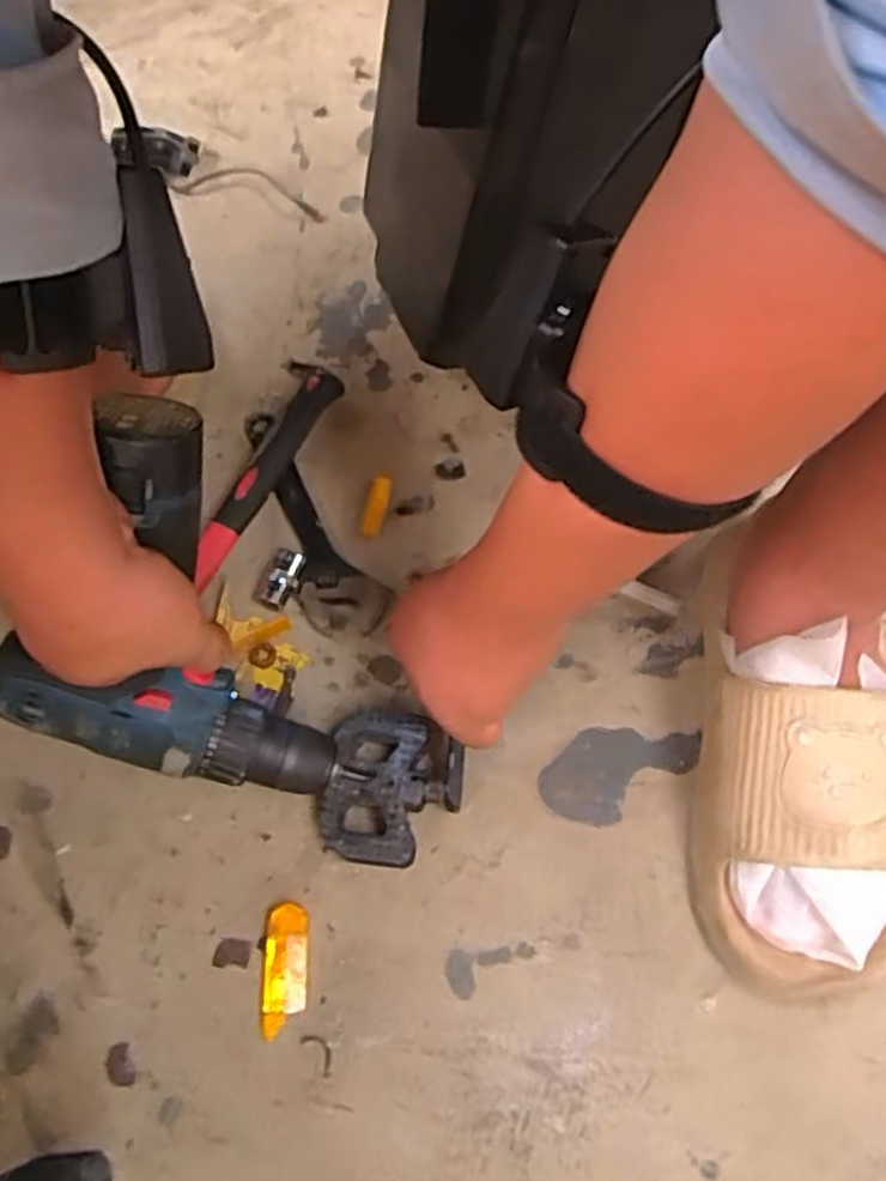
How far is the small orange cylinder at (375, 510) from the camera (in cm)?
59.1
